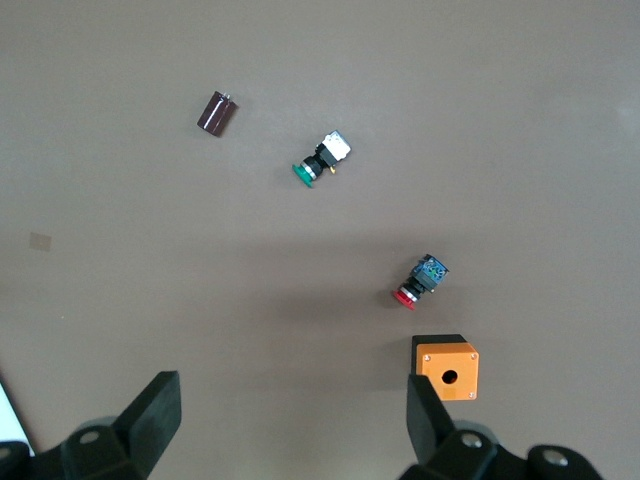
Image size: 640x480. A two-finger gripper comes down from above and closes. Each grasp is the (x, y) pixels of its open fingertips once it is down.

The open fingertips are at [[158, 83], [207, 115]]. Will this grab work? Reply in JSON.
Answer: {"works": false, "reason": "finger_hits_object"}

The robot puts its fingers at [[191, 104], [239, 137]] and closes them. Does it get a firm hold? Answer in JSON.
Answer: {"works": true}

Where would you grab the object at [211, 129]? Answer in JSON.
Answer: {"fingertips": [[202, 105], [234, 125]]}

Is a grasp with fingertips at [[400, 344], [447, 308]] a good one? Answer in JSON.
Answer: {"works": false, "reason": "misses"}

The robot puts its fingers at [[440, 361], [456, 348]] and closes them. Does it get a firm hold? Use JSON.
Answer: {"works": false, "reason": "too_narrow"}

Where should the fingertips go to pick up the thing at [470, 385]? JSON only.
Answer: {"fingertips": [[429, 383], [470, 337]]}

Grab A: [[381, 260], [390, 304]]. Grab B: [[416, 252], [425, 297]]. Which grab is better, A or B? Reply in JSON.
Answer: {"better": "B", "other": "slips"}

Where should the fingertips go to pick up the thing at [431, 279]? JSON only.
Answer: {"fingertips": [[401, 271], [437, 289]]}

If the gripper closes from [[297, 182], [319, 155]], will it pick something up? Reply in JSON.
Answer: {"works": false, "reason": "finger_hits_object"}

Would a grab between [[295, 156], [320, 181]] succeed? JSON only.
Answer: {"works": true}

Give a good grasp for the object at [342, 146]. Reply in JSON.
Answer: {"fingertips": [[309, 144], [338, 178]]}

